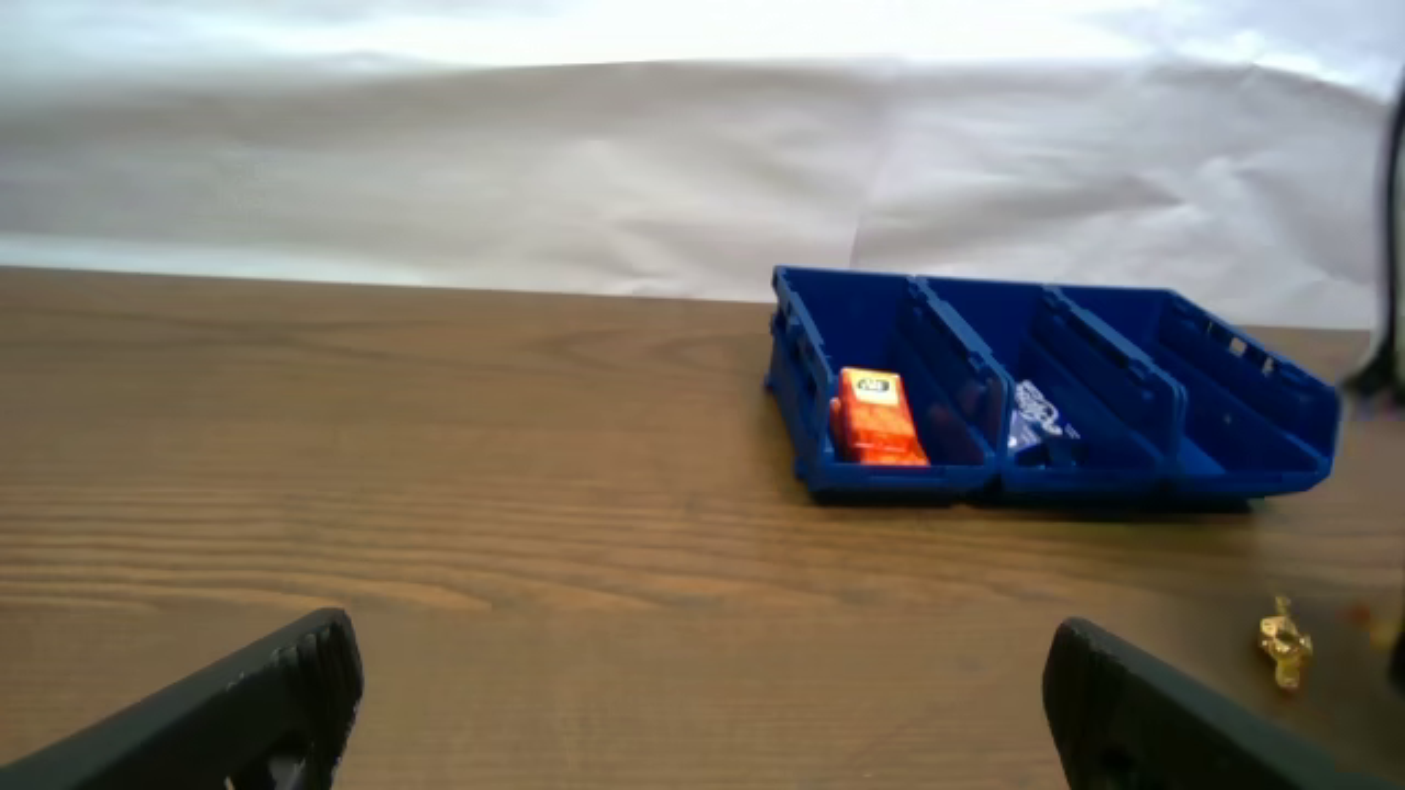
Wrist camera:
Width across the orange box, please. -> 43 mm
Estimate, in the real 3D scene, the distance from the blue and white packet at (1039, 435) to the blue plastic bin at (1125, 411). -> 48 mm
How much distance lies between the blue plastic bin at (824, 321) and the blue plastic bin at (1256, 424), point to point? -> 271 mm
